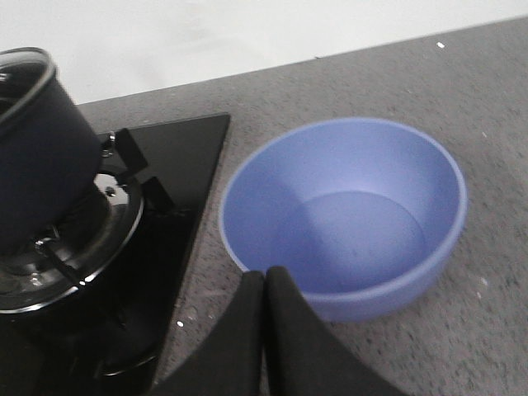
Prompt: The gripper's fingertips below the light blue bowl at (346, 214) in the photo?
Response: Yes

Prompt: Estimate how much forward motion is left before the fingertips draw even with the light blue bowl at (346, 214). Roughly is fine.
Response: 19 centimetres

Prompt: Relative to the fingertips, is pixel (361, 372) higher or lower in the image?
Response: Lower

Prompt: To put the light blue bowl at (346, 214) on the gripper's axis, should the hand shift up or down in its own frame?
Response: Down

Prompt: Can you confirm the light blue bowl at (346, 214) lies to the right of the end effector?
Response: Yes

